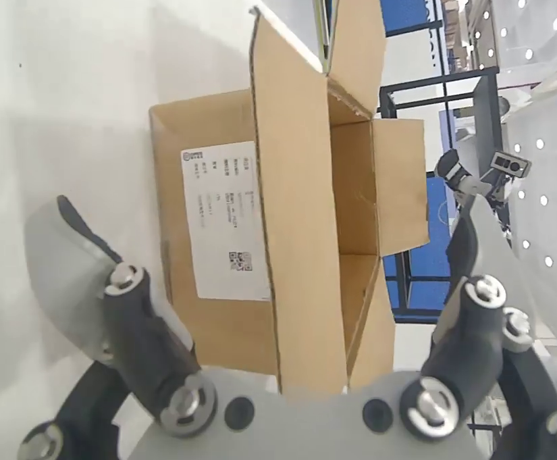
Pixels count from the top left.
[request] What's the camera's distance to the surface at (539, 255), in mm?
[reply] I'd say 5493mm.
[request] I want the one farther from the camera, the surface at (296, 13) or the white label at (225, 219).
[reply] The surface at (296, 13) sits farther back.
[request] What depth would a depth sensor at the camera report for the surface at (161, 393), in mm?
[reply] The depth is 72mm.
[request] How much farther into the scene does the surface at (45, 63) lie than the surface at (84, 388), in mm?
[reply] The gap is 105mm.
